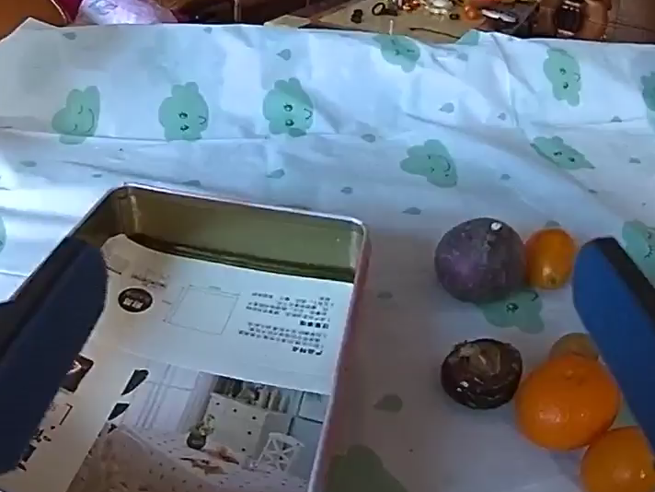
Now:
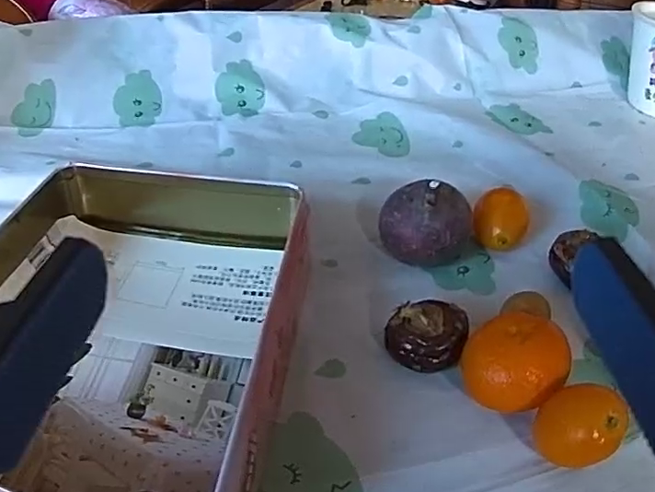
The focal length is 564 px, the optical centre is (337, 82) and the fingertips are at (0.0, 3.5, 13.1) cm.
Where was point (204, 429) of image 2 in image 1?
[266, 462]
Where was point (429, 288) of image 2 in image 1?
[481, 325]
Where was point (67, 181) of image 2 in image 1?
[121, 201]
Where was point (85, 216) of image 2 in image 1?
[134, 234]
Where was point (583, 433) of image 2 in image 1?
[630, 473]
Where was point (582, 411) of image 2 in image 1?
[630, 452]
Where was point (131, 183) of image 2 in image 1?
[187, 207]
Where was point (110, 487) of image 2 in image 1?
out of view
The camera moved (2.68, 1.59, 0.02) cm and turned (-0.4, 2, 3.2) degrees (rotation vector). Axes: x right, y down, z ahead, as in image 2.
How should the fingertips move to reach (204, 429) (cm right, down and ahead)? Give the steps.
Match in image 1: (266, 462)
Lens distortion: too large to triangulate
Depth ≈ 19.4 cm
Right of the camera ≈ -5.4 cm
Down from the camera ≈ 14.2 cm
From the fingertips = (right, down, depth) - fingertips = (-5.4, 14.2, 19.4) - (0.0, 3.5, 13.1) = (-5.4, 10.7, 6.3) cm
If I closed now, would that point be between the fingertips? no
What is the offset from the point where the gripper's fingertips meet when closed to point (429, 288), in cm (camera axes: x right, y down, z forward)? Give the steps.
Match in image 1: (481, 325)
Lens distortion: too large to triangulate
Depth ≈ 28.3 cm
Right of the camera ≈ 4.9 cm
Down from the camera ≈ 11.0 cm
From the fingertips = (right, down, depth) - fingertips = (4.9, 11.0, 28.3) - (0.0, 3.5, 13.1) = (4.9, 7.5, 15.2) cm
If I closed now, would that point be between the fingertips? no
